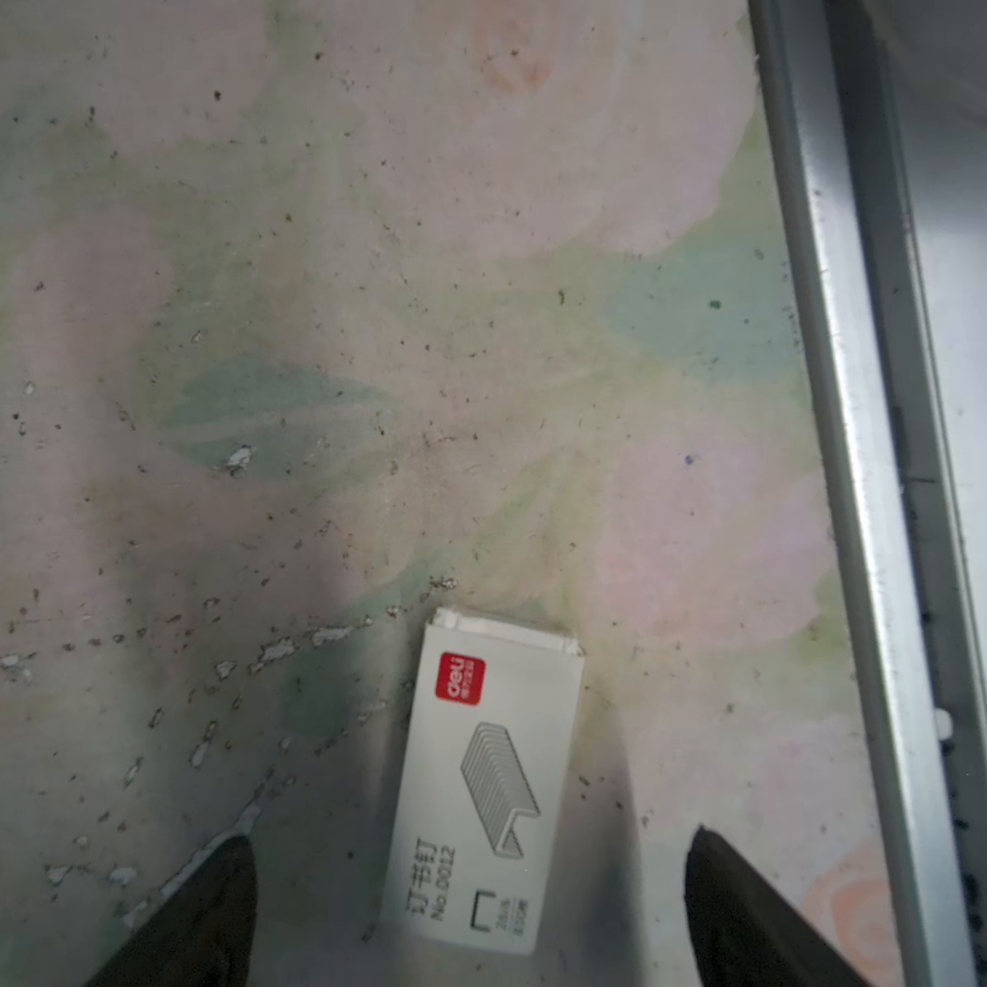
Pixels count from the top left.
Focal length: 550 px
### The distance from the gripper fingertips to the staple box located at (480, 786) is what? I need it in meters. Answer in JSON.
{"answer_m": 0.014}

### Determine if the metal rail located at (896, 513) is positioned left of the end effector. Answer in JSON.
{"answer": false}

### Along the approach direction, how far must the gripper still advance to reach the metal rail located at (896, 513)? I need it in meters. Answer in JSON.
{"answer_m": 0.040}

